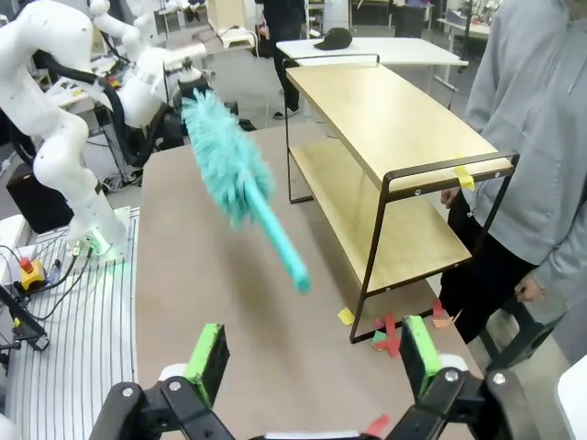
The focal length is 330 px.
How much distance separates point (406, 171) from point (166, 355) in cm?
51.1

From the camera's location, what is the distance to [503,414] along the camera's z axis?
6.7 cm

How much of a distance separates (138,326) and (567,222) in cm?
92.5

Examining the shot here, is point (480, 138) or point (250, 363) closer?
point (480, 138)

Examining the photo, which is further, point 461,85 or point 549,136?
point 461,85

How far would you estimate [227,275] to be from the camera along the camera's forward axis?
2.223 ft

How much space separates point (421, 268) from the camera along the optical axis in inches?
18.67

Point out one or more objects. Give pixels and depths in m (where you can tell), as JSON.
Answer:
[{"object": "shelf", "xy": [394, 120], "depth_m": 0.433}, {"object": "duster", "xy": [225, 156]}]

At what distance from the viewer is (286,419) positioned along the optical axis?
0.47 meters

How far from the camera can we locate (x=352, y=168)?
65.3 cm

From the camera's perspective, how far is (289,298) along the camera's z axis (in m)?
0.64

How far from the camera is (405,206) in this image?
572mm

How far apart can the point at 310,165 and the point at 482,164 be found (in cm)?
36.3

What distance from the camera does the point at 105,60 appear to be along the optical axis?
8.015 ft

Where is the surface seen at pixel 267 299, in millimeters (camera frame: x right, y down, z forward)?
(-49, 141, 634)

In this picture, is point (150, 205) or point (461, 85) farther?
point (461, 85)

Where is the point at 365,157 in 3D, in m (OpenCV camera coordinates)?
(0.084, -0.081, 0.369)

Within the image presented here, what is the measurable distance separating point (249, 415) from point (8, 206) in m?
3.14
